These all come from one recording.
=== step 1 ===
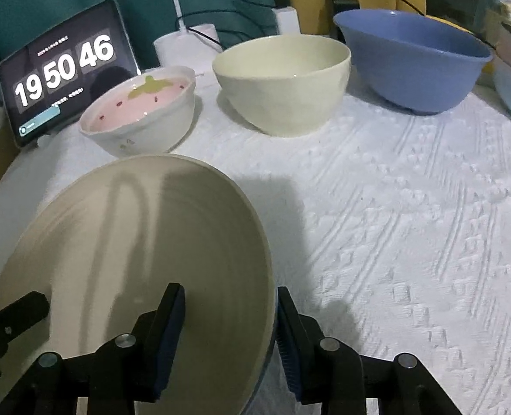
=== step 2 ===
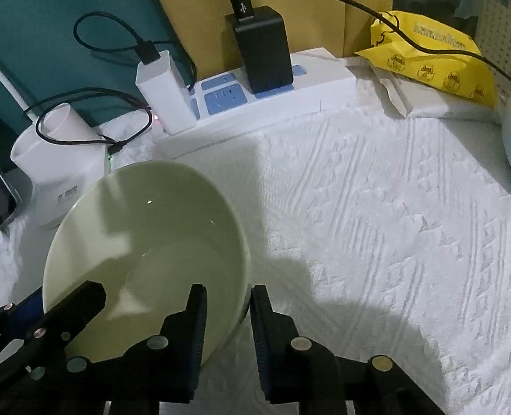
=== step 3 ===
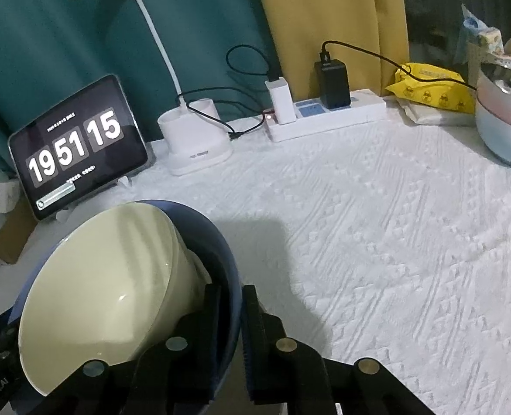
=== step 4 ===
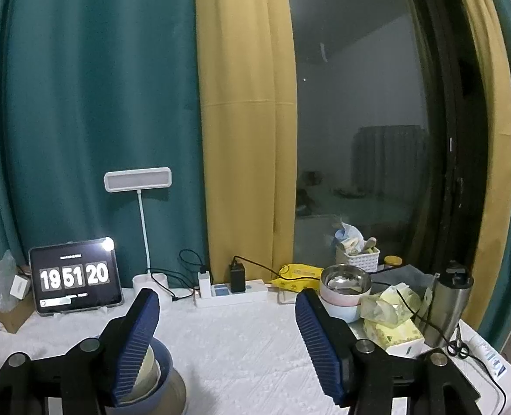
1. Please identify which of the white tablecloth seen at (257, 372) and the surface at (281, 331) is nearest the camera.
The white tablecloth seen at (257, 372)
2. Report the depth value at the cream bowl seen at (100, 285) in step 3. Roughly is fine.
Roughly 0.16 m
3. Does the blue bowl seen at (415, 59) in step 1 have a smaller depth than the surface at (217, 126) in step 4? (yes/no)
Yes
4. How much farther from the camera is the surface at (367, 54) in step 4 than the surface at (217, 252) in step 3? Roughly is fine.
0.84 m
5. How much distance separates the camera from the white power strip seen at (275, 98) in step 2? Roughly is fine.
Roughly 0.21 m
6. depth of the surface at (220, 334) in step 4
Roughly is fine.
Roughly 0.53 m
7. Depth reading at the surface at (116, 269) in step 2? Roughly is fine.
Roughly 0.16 m
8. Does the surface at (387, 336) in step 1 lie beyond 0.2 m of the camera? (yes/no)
No
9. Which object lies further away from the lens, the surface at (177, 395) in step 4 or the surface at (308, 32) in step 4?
The surface at (308, 32) in step 4
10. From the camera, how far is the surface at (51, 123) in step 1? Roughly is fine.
Roughly 0.32 m
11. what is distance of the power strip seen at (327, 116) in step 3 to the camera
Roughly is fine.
Roughly 0.36 m
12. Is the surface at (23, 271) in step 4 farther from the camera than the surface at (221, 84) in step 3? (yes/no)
Yes
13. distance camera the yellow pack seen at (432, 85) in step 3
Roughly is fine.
Roughly 0.30 m
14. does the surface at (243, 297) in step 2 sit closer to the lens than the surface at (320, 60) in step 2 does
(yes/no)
Yes
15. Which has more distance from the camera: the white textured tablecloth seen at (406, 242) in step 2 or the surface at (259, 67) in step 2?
The surface at (259, 67) in step 2
